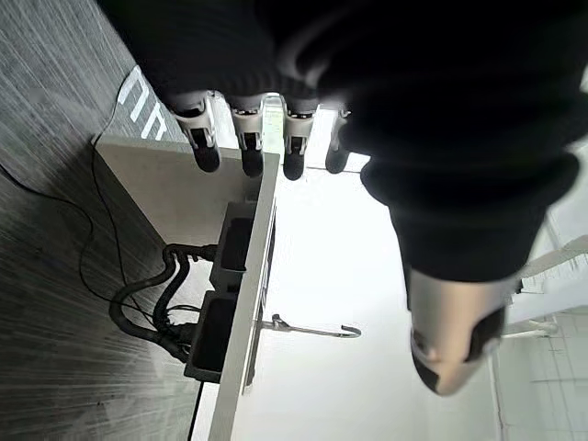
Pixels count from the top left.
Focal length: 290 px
What's the range from the camera to pixel 173,134? Measure in millimetres. -> 1629 mm.
Need depth of pixel 152,48 from the camera. Measure in millimetres. -> 70 mm.
From the camera's viewpoint, is pixel 73,221 closer in than pixel 221,36? -> No.
Depth estimate for pixel 47,167, please. Measure in millimetres. -> 853 mm.
Relative to the camera, is pixel 571,351 farther off than pixel 40,209? -> Yes.
Using depth, how far is pixel 73,221 from pixel 571,351? Measure in millimetres. -> 2974 mm.
